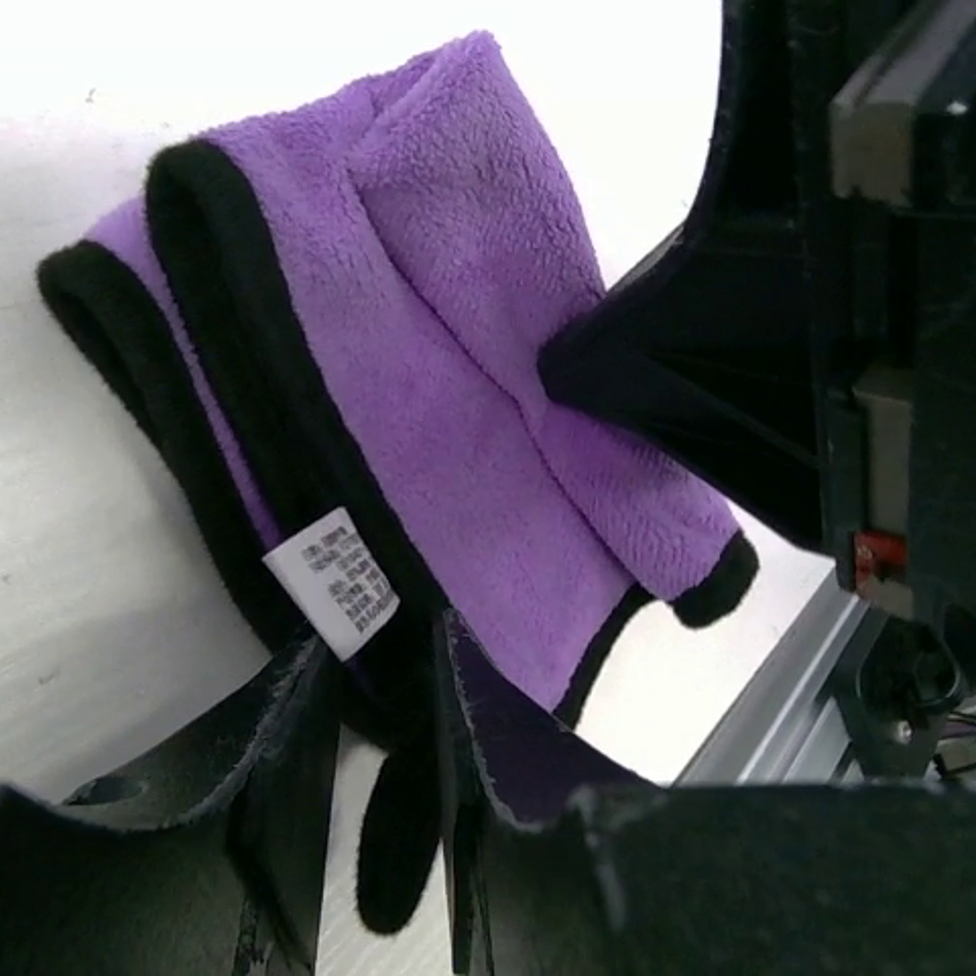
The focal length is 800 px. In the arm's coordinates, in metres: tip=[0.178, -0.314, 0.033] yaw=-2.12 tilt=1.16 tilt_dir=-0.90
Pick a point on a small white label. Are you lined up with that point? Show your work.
Small white label: at (324, 564)
Spot straight below the gripper: (383, 625)
Error right in the picture: about -0.014 m
Error up in the picture: about 0.011 m
Picture right, in the arm's axes = (cos(yaw), sin(yaw)) = (cos(-2.12), sin(-2.12)) = (-0.522, -0.853)
Picture up, in the arm's axes = (-sin(yaw), cos(yaw)) = (0.853, -0.522)
Move = error right * picture right + error up * picture up = -0.014 * (-0.522, -0.853) + 0.011 * (0.853, -0.522) = (0.017, 0.006) m
Goal = tip + move = (0.178, -0.314) + (0.017, 0.006) = (0.195, -0.308) m
Length of the move = sqrt(0.017^2 + 0.006^2) = 0.018 m
Lined up (within 0.02 m)? 0.018 < 0.02, so yes
